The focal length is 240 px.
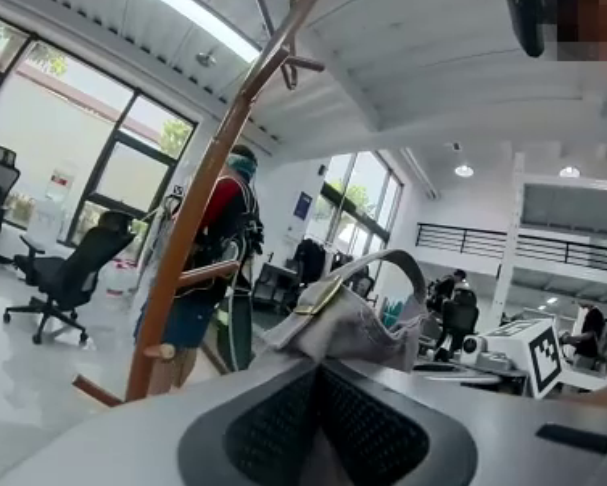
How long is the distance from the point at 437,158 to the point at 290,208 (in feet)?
15.740

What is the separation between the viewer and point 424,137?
204.6cm

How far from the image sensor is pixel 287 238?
4.296 m

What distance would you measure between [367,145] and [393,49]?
1.132 metres

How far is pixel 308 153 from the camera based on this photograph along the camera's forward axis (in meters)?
3.299

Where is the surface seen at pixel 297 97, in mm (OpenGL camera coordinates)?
(-87, 1683, -2549)

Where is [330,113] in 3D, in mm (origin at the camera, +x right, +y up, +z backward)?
(313, 1532, -2642)

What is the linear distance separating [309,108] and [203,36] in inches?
55.86

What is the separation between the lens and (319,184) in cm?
465.0

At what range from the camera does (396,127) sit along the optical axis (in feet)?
7.212

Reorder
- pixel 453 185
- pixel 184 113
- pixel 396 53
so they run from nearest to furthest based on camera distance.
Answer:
pixel 396 53
pixel 184 113
pixel 453 185

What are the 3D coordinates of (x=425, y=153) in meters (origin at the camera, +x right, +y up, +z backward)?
(3.425, 2.515, -6.114)

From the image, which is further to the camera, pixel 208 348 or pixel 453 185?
pixel 453 185

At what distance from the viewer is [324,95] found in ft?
7.775

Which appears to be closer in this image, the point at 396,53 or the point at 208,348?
the point at 396,53

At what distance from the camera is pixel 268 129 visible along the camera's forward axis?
351.4cm

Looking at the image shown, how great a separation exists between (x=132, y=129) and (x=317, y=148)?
2516 mm

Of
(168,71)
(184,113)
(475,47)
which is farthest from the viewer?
(184,113)

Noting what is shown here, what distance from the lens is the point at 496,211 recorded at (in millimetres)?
5650

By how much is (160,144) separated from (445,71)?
3.467 m

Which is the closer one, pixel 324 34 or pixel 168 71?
pixel 324 34

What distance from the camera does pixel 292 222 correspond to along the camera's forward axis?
432.7 centimetres

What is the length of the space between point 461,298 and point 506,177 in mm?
5780
